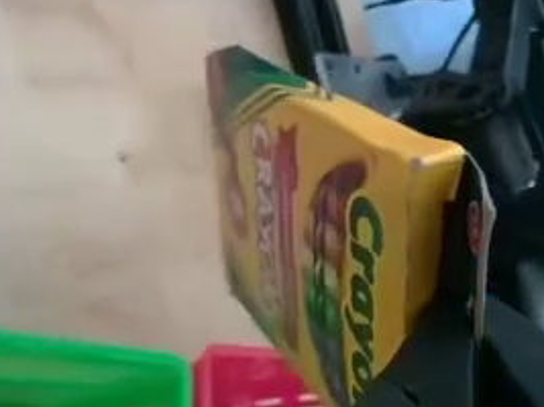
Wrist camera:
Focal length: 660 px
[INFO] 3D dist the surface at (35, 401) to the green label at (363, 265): 16.0cm
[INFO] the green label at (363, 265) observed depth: 11.2cm
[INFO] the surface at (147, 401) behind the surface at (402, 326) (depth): 14.3cm
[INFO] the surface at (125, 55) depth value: 35.3cm
